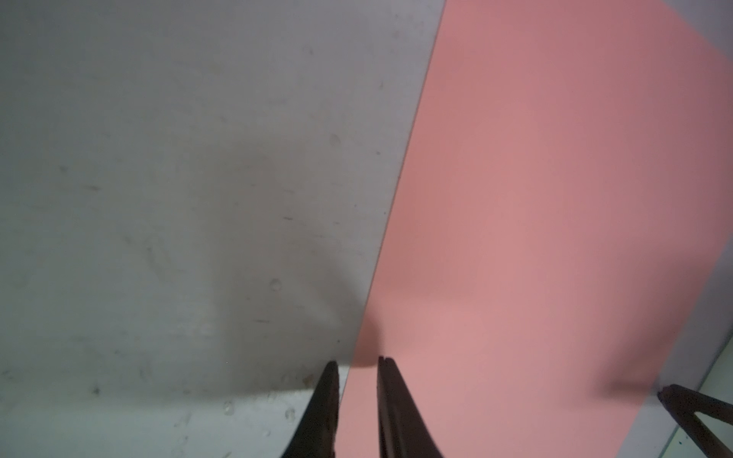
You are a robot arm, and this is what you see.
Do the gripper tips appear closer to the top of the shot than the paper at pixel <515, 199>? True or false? False.
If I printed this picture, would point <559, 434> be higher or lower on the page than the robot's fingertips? Point <559, 434> is lower in the picture.
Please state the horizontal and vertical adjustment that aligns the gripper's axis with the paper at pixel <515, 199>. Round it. You'd move 6 cm to the right and 5 cm up.
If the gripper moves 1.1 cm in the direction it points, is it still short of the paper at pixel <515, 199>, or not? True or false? true
